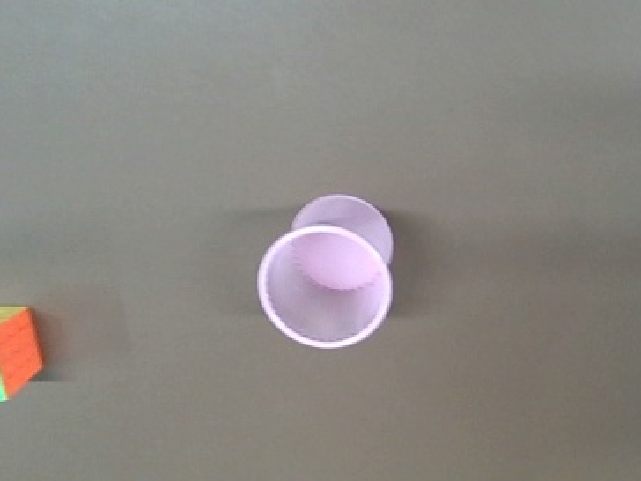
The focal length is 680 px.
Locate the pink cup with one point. (324, 273)
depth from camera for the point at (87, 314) Approx. 616 millimeters
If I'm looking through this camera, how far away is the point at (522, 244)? Approx. 539 millimeters
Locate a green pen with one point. Not in the image
